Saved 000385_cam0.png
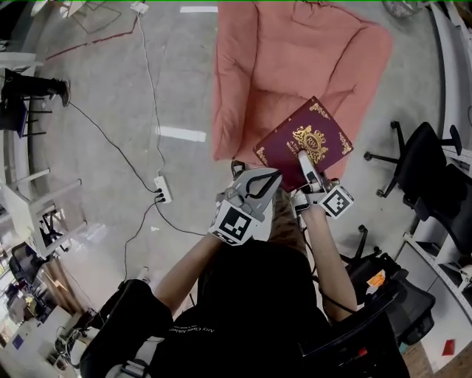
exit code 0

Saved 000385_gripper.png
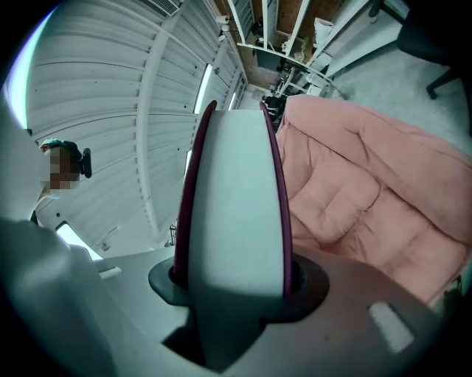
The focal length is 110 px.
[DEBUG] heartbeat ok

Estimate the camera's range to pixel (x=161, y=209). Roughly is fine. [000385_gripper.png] Approx. 319 cm.
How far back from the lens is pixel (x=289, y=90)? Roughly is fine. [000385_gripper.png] Approx. 332 cm.
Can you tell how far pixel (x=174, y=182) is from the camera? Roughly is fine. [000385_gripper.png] Approx. 346 cm.
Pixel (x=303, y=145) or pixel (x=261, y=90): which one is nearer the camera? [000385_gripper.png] Pixel (x=303, y=145).
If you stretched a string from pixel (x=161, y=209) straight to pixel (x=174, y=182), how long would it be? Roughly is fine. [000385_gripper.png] Approx. 99 cm.
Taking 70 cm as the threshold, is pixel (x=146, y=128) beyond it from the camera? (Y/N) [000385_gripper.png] Y.
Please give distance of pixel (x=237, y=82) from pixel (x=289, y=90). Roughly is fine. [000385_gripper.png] Approx. 234 cm.
